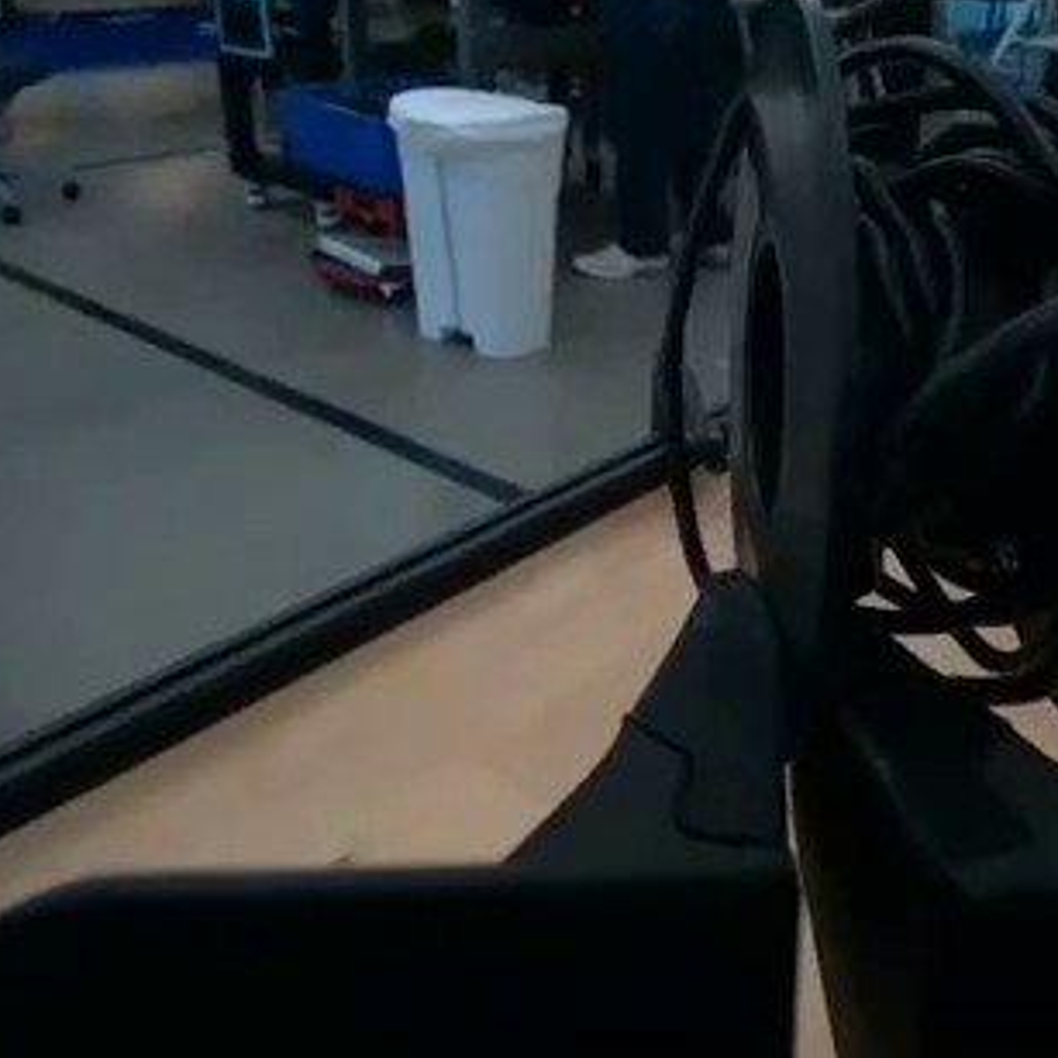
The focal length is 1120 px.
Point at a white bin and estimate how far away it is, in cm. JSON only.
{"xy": [473, 139], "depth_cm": 266.2}
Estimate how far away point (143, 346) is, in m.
2.902
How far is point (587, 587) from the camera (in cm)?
50.5
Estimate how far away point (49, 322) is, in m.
3.030
